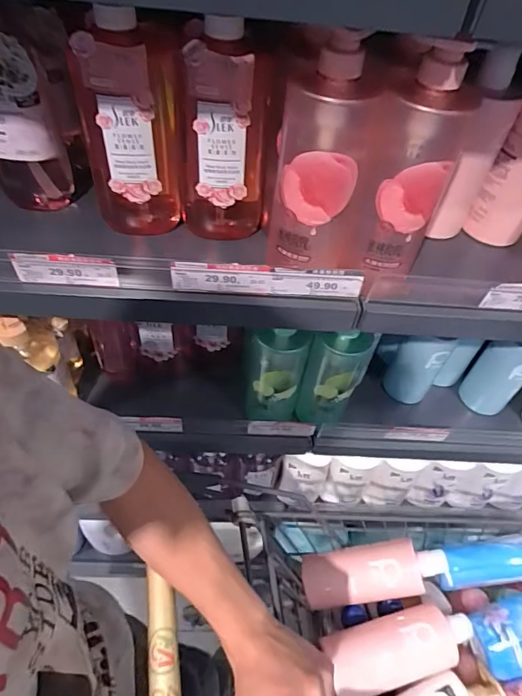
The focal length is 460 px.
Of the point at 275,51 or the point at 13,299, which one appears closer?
the point at 275,51

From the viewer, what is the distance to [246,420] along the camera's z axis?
2.369 ft

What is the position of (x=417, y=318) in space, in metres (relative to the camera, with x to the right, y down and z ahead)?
(0.178, -0.034, 0.516)

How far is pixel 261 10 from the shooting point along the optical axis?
27.1 cm

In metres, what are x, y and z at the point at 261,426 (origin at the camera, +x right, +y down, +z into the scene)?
(0.000, 0.125, 0.739)

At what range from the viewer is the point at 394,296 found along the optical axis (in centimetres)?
50.1

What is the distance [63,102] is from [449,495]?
1005mm

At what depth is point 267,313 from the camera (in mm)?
494

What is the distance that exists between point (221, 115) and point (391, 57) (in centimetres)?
16.1

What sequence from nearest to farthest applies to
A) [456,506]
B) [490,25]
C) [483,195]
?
[490,25] < [483,195] < [456,506]

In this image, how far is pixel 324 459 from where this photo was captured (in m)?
0.895

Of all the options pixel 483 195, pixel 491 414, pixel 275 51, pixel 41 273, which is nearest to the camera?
pixel 275 51

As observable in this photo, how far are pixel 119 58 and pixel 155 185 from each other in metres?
0.128

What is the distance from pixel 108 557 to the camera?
1.218 m

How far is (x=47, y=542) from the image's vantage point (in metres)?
0.378

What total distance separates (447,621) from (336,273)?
54.1 centimetres

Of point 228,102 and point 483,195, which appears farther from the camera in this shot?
point 483,195

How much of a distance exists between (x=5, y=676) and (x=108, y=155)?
1.416 ft

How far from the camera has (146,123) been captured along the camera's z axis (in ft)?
1.438

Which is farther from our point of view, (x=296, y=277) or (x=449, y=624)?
(x=449, y=624)

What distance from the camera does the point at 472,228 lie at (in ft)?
1.953

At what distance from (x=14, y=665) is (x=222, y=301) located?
13.30 inches

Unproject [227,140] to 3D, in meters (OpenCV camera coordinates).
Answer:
(-0.033, -0.209, 0.449)
